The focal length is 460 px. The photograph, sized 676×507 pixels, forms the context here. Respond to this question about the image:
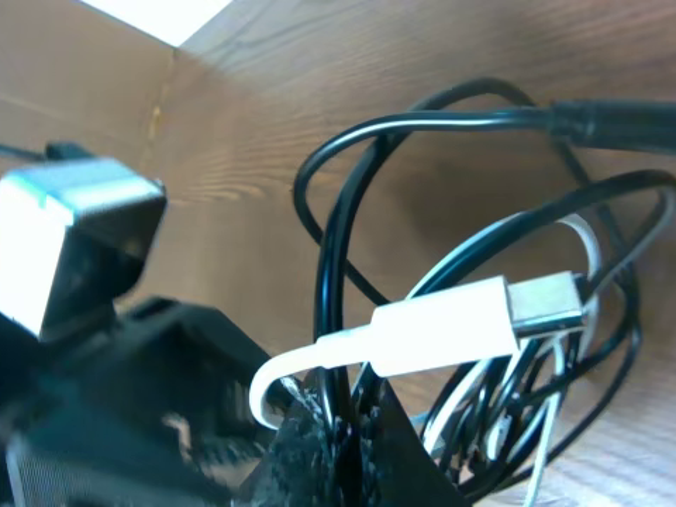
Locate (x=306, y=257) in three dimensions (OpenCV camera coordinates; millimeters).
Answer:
(-30, 3, 436)

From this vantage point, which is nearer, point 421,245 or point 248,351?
point 248,351

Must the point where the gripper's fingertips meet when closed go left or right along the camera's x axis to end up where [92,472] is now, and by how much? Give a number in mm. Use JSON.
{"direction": "left", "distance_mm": 61}

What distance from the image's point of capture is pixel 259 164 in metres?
0.546

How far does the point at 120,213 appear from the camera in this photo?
0.127m

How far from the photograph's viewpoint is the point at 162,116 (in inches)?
35.59

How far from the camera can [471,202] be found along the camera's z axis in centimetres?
30.6

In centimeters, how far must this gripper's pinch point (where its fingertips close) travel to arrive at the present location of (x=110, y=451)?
6.6

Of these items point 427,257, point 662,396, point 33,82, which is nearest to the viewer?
point 662,396

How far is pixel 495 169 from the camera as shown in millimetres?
298

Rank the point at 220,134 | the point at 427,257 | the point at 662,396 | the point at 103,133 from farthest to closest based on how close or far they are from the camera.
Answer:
the point at 103,133 > the point at 220,134 > the point at 427,257 > the point at 662,396

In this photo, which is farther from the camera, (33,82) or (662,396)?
(33,82)

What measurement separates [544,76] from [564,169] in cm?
6.6

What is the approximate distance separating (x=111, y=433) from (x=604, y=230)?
0.783 feet

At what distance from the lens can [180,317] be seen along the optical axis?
181 mm

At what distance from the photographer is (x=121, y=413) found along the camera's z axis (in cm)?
13.5

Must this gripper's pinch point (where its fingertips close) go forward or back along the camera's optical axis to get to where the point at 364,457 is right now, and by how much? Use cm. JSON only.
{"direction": "back", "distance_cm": 2.8}

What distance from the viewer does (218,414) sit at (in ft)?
0.590

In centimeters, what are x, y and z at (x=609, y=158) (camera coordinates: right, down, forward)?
(14.6, -5.1, 24.5)

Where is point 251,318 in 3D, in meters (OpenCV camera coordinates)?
(-0.093, 0.070, 0.490)

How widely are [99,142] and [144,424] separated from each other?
88.4cm

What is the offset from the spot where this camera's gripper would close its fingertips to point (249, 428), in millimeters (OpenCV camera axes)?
(-34, 35, 85)

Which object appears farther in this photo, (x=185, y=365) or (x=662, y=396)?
(x=662, y=396)

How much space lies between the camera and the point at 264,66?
59.6 cm

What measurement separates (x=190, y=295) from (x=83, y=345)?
0.482 meters

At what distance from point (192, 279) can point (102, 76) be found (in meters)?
0.514

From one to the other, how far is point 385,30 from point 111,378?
38.3cm
